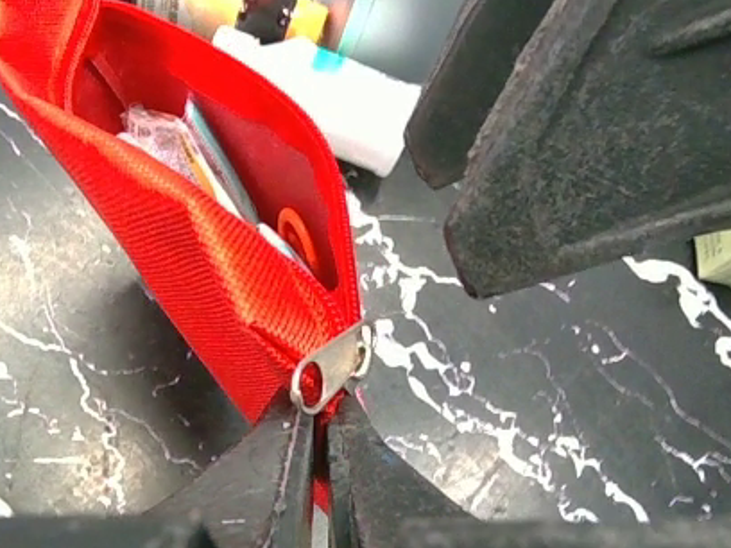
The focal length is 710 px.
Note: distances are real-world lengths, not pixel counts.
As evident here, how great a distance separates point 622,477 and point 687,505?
0.119 ft

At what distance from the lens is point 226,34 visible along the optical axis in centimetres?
32.9

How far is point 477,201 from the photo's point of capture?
0.291ft

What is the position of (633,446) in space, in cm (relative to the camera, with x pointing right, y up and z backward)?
(13.1, -8.5, -34.5)

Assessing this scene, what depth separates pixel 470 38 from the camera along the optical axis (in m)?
0.135

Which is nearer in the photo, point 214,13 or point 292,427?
point 292,427

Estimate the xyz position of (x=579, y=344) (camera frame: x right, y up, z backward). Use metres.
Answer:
(0.108, -0.036, -0.358)

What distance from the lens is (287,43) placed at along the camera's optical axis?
1.088ft

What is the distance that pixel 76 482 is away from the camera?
0.269 meters

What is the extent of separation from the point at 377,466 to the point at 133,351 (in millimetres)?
224

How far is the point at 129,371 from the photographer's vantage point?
0.291m

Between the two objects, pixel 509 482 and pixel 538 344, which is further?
pixel 538 344

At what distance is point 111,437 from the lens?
0.280 meters

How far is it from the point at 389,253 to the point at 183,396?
121 mm

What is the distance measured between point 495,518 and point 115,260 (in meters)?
0.205

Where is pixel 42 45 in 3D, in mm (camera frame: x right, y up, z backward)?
(-79, 55, -169)

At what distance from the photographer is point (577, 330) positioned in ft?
1.186

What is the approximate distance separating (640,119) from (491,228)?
0.070 ft

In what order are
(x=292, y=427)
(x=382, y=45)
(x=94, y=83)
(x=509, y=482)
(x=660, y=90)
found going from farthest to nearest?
(x=382, y=45) → (x=509, y=482) → (x=94, y=83) → (x=292, y=427) → (x=660, y=90)

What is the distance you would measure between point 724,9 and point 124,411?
0.860 feet

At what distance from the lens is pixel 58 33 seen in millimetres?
173

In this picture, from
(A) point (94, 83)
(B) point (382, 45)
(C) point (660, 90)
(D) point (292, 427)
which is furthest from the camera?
(B) point (382, 45)

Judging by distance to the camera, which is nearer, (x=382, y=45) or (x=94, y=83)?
(x=94, y=83)
